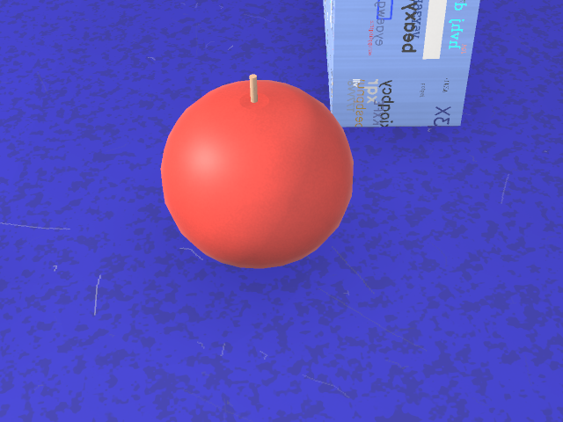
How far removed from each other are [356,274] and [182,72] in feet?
0.549

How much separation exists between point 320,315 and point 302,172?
0.188 ft

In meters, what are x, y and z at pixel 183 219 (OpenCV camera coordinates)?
(-0.035, 0.003, 0.295)

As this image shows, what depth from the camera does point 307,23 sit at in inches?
18.31

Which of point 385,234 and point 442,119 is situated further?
point 442,119

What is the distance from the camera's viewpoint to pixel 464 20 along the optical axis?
1.155 ft

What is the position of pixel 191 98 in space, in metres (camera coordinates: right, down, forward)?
(-0.045, -0.057, 0.412)

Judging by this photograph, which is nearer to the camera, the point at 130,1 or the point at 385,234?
the point at 385,234

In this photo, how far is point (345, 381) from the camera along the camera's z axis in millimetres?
282

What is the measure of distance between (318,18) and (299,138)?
205 mm

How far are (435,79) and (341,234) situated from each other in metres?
0.090

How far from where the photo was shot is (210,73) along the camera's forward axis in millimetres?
428

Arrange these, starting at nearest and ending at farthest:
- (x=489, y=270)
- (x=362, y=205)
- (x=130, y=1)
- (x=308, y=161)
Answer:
(x=308, y=161) < (x=489, y=270) < (x=362, y=205) < (x=130, y=1)

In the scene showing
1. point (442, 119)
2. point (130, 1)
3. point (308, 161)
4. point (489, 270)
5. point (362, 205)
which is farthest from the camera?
point (130, 1)

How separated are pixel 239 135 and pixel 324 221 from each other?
43mm

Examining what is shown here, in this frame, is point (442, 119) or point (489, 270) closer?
point (489, 270)

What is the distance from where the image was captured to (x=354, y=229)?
0.338 meters

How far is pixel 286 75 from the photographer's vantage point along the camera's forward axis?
1.396 feet

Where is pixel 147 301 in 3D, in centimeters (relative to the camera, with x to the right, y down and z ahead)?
(-5.1, 3.4, 31.1)

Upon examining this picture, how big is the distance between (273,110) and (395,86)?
0.345ft

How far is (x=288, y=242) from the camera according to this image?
28.9cm

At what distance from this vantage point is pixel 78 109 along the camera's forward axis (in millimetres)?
406

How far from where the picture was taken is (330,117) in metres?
0.301
